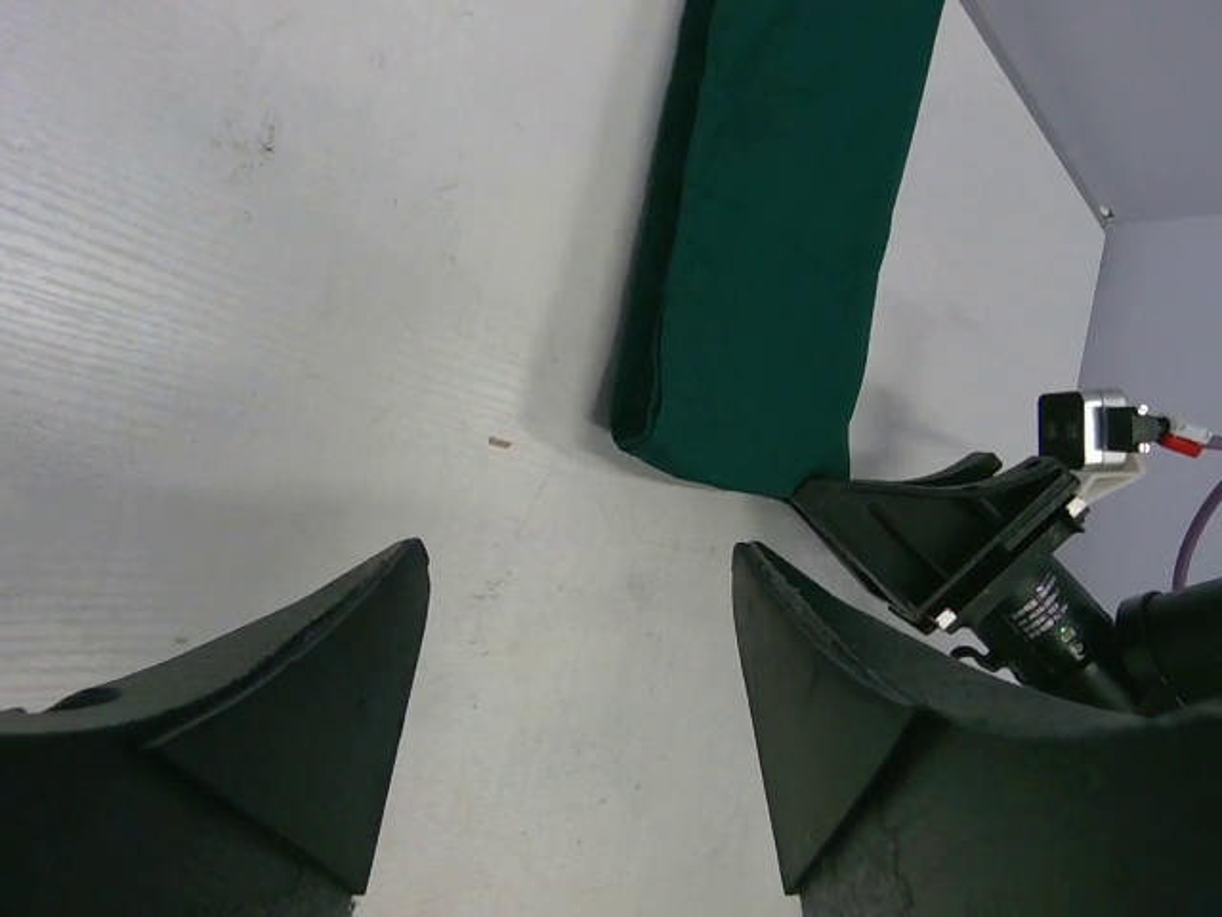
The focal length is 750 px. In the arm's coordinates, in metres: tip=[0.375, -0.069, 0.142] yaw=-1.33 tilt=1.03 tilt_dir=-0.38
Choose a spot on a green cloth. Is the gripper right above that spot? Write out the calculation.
Green cloth: at (787, 125)
Where the gripper would land: (326, 486)
Offset right in the picture ~ 0.203 m
Offset up in the picture ~ 0.149 m
Picture right, in the arm's axes = (cos(yaw), sin(yaw)) = (cos(-1.33), sin(-1.33)) = (0.238, -0.971)
Picture up, in the arm's axes = (-sin(yaw), cos(yaw)) = (0.971, 0.238)
Move = offset right * picture right + offset up * picture up = 0.203 * (0.238, -0.971) + 0.149 * (0.971, 0.238) = (0.193, -0.162) m
Target = tip + move = (0.375, -0.069) + (0.193, -0.162) = (0.568, -0.231) m
Length of the move = sqrt(0.193**2 + (-0.162)**2) = 0.252 m
Lined up (within 0.02 m)? 0.252 >= 0.02, so no
